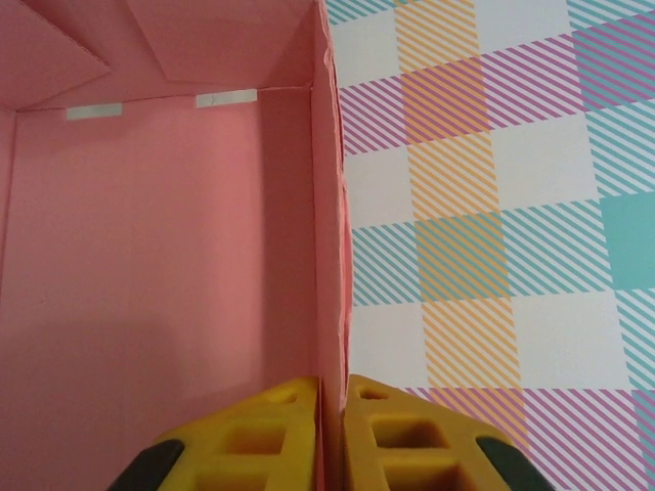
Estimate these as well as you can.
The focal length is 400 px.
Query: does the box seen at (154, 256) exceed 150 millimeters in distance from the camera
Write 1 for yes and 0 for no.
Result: 0
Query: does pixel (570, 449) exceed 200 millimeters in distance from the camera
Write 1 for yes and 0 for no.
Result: 1
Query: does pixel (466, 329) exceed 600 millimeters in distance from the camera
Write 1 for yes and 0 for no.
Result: 0
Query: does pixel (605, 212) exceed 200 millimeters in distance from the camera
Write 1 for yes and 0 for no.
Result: 1
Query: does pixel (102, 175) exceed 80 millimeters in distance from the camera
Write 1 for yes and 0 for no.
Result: 1
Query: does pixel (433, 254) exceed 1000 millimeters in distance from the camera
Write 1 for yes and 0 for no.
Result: 0
